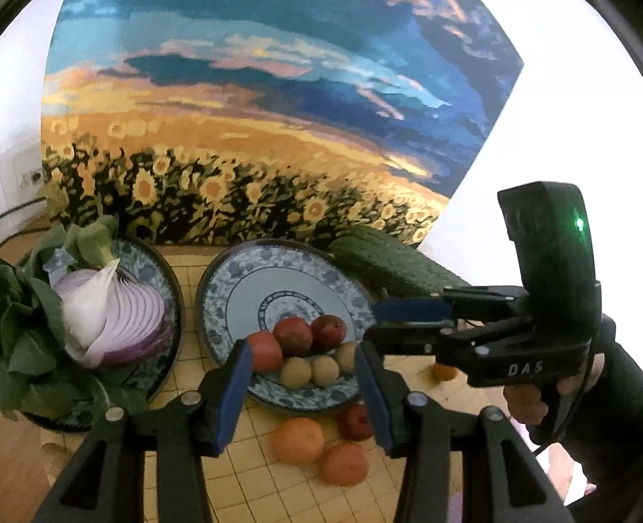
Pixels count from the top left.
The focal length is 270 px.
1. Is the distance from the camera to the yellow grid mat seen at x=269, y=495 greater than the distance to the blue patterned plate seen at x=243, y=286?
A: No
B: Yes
A: No
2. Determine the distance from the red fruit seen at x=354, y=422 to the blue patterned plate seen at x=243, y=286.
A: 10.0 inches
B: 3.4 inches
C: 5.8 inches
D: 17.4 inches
C: 5.8 inches
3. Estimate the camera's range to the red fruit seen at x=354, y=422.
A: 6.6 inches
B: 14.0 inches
A: 6.6 inches
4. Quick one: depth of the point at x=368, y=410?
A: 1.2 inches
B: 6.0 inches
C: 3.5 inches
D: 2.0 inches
C: 3.5 inches
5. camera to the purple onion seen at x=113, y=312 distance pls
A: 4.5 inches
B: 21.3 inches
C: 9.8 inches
A: 4.5 inches
